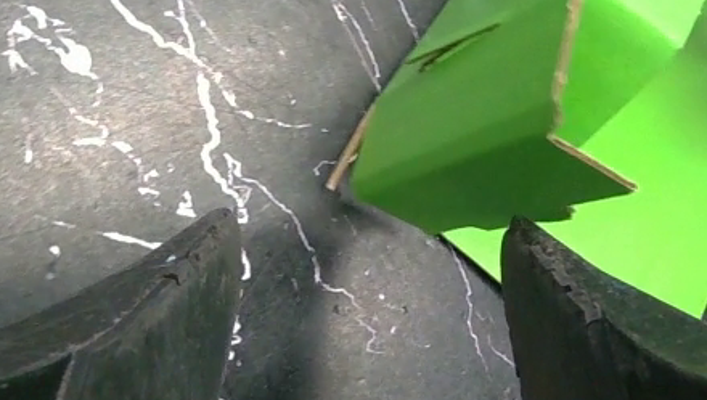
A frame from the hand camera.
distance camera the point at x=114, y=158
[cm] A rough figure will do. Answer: Approximately 16 centimetres.
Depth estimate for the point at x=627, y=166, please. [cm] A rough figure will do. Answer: Estimated at 22 centimetres.
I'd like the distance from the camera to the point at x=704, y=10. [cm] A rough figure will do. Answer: Close to 25 centimetres.
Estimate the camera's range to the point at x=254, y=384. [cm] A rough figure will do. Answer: I'd estimate 17 centimetres.
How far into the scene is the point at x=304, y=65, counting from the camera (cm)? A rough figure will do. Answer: That's 18 centimetres.
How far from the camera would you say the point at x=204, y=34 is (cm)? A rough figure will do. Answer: Somewhere near 17 centimetres.
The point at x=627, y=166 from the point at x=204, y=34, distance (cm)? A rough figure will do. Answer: Estimated: 14 centimetres.
